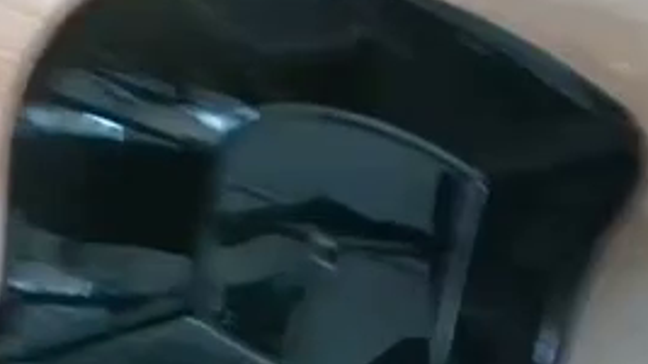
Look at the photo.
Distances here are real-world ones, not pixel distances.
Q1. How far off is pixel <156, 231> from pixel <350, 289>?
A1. 3.5 cm

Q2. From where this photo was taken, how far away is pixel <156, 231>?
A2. 13.8 cm

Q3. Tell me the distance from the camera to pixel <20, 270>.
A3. 14.7 cm

